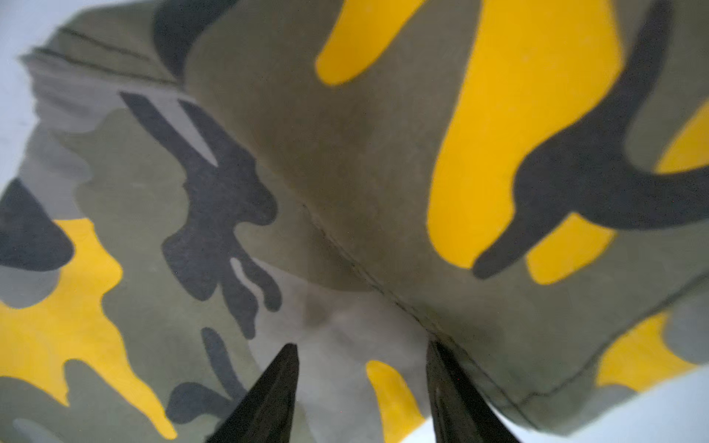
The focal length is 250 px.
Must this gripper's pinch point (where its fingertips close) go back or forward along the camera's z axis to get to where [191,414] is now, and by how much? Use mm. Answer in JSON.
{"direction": "forward", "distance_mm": 36}

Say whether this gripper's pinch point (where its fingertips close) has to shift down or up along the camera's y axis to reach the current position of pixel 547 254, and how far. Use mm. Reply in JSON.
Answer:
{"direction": "up", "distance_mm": 38}

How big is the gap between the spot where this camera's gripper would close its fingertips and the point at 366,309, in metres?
0.016

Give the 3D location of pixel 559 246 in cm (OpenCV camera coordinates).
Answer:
(6.5, 0.9, 8.1)

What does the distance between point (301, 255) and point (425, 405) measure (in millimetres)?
78

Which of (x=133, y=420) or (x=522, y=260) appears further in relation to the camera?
(x=133, y=420)

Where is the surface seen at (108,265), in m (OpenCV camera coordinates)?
(-0.118, 0.022, 0.116)

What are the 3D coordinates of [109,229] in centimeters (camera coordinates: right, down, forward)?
(-11.2, 0.6, 11.0)

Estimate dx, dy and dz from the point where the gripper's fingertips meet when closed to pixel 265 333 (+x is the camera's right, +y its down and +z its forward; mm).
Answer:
(-42, 0, 18)

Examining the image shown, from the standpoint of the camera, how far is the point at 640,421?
8.7cm

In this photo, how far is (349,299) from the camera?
102 mm

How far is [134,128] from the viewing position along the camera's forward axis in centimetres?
9.7

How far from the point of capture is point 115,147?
9.9 centimetres

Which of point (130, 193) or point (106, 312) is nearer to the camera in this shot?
point (130, 193)

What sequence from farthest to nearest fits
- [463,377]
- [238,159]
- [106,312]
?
[106,312]
[238,159]
[463,377]

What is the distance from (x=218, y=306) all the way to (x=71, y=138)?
87mm

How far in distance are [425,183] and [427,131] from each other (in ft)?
0.052

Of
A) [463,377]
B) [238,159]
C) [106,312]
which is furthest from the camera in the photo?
[106,312]

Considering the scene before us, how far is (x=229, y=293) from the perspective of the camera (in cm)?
11.2

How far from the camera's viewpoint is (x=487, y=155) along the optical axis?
0.078 m

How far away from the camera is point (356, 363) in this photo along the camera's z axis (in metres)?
0.107

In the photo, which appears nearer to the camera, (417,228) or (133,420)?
(417,228)

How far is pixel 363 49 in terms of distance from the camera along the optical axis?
0.080 m

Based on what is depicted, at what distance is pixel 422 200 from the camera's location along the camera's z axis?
87mm

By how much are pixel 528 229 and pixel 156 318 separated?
0.165 meters

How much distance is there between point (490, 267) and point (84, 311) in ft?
0.626

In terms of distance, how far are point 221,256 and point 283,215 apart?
35mm
